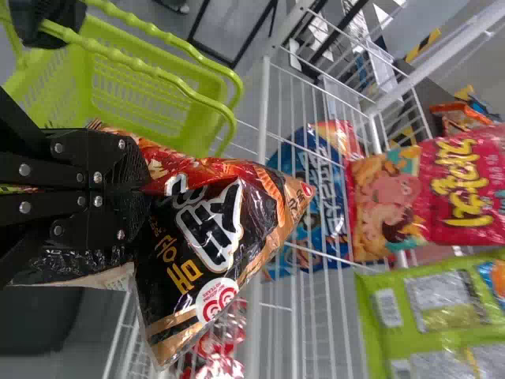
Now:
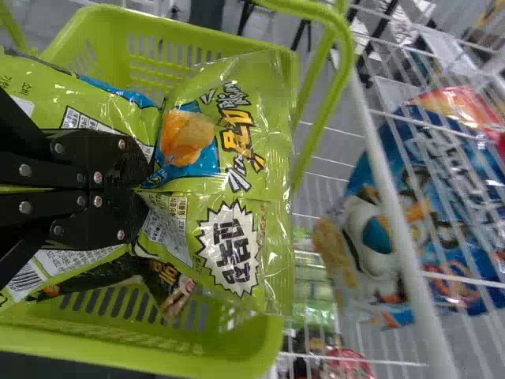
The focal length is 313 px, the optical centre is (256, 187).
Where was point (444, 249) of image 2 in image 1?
[304, 230]
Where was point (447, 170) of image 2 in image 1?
[318, 178]
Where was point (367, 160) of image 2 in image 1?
[274, 160]
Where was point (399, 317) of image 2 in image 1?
[272, 273]
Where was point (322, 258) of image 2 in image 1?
hidden
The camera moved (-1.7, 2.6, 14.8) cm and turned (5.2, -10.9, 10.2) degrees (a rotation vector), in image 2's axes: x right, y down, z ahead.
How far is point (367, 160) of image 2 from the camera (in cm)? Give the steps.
Match in image 1: (274, 160)
Lens distortion: small
With the camera's turn undone = (274, 160) rotated by (-5.2, 10.9, -10.2) degrees = (332, 180)
Disparity in x = 332 - 367 = -35 px
Pixels from centre = 332 - 256 = 76 px
Depth = (focal length * move right - pixels from centre * move ahead) / disparity = (313 * (-1.7) - 76 * 14.8) / (-35) = (-532.1 - 1124.8) / (-35) = -1656.9 / (-35) = 47.3 cm
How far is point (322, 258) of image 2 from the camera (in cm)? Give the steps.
Match in image 1: hidden, so can't triangulate
Depth ~ 52.1 cm
